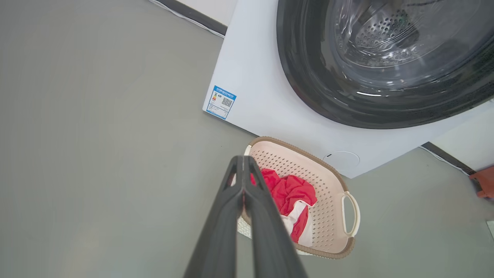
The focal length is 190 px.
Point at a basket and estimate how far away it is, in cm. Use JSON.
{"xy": [278, 156], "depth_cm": 54.0}
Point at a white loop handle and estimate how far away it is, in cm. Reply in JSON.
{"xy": [354, 231], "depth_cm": 42.4}
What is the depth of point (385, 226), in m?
0.658
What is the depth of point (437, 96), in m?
0.395
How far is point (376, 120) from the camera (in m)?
0.464
